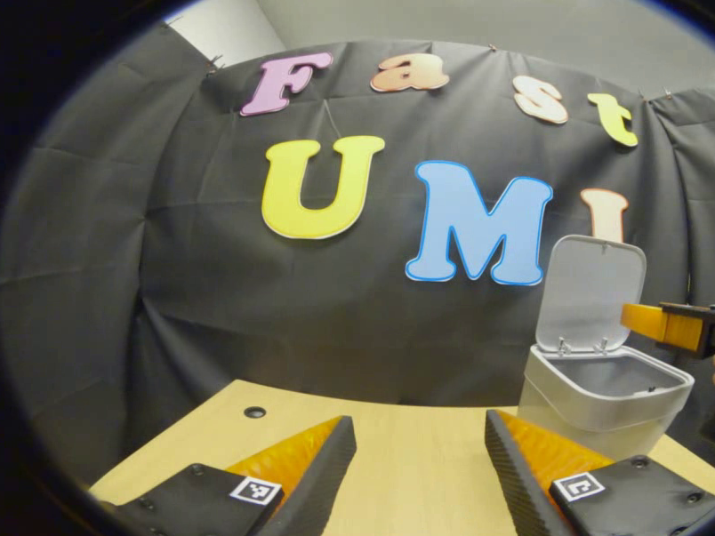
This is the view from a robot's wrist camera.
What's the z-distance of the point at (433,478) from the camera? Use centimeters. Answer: That's 36.7cm.
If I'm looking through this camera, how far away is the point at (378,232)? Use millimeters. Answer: 672mm from the camera.
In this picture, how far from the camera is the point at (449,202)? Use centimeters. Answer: Depth: 62.1cm.
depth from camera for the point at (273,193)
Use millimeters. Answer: Estimated at 714mm.
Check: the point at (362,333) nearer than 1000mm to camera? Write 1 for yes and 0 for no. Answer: 1
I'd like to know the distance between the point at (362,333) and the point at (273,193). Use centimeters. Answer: About 47.3cm, straight-line.
